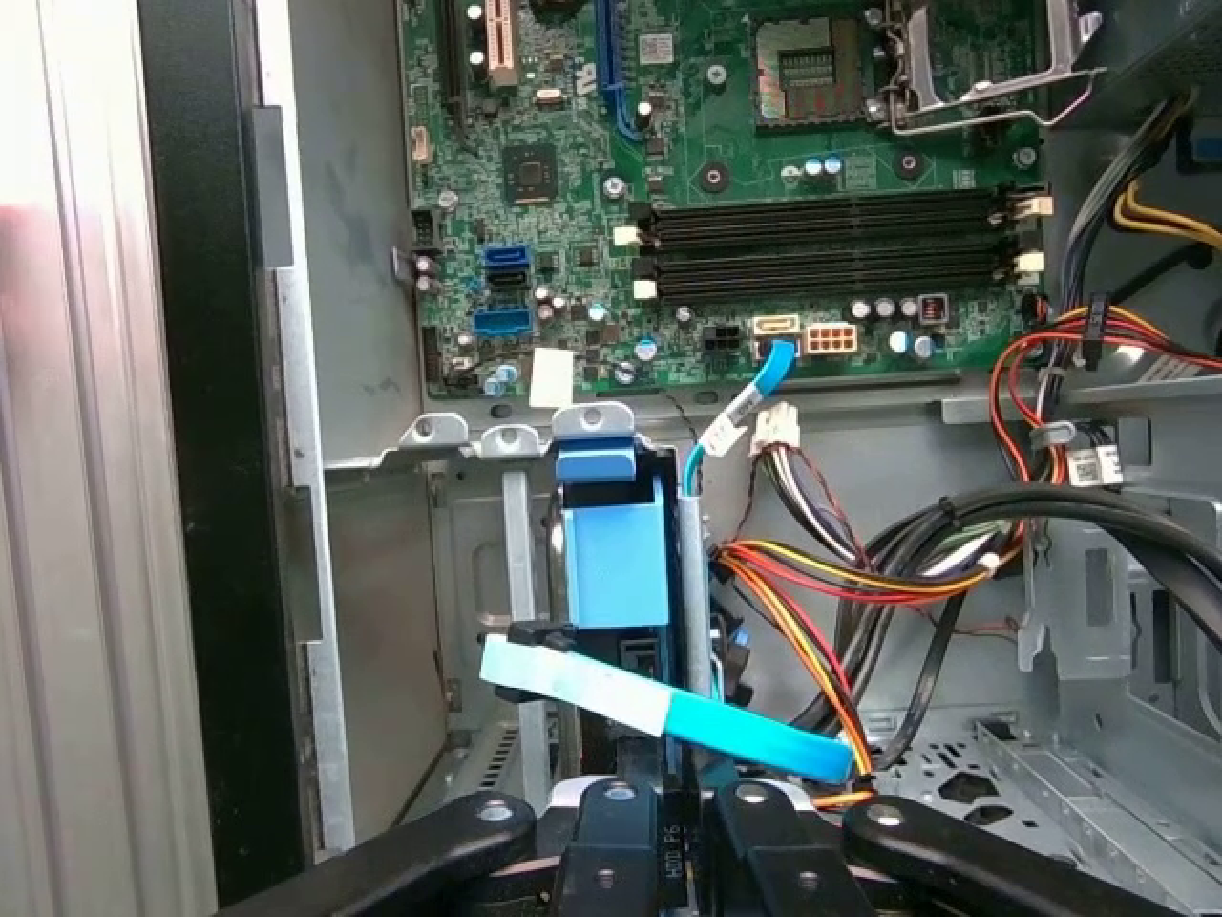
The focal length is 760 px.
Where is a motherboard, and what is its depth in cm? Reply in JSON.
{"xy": [663, 190], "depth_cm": 30.1}
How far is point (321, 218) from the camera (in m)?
0.225
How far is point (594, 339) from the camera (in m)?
0.304
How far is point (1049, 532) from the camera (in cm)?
25.9
